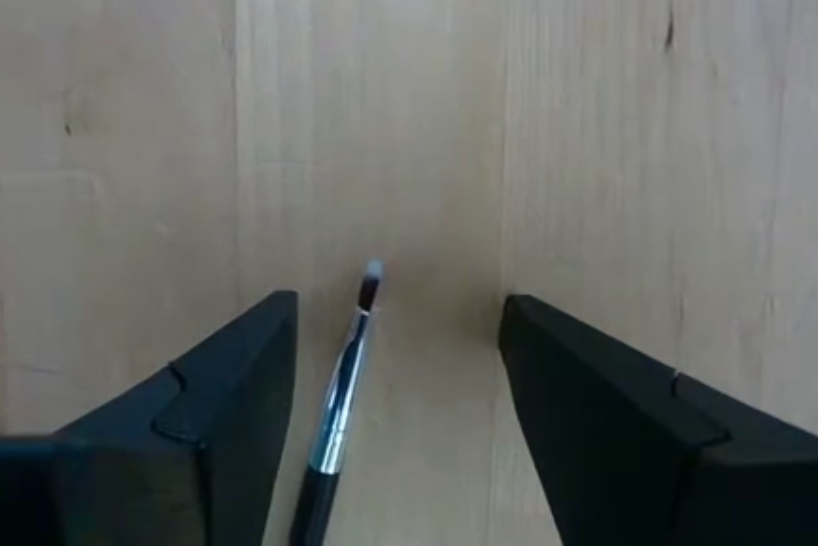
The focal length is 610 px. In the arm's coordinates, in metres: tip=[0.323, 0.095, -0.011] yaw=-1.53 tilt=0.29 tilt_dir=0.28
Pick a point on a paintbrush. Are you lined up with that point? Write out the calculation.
Paintbrush: at (342, 395)
Spot straight below the gripper: (400, 317)
Gap right in the image ≈ -0.011 m
Gap up in the image ≈ -0.016 m
Image right, in the arm's axes = (cos(yaw), sin(yaw)) = (cos(-1.53), sin(-1.53)) = (0.041, -0.999)
Image up, in the arm's axes = (-sin(yaw), cos(yaw)) = (0.999, 0.041)
Move = gap right × image right + gap up × image up = -0.011 × (0.041, -0.999) + (-0.016) × (0.999, 0.041) = (-0.016, 0.010) m
Goal = tip + move = (0.323, 0.095) + (-0.016, 0.010) = (0.307, 0.105) m
Distance to move = √((-0.016)² + 0.010²) = 0.019 m
Lined up (within 0.02 m)? 0.019 < 0.02, so yes
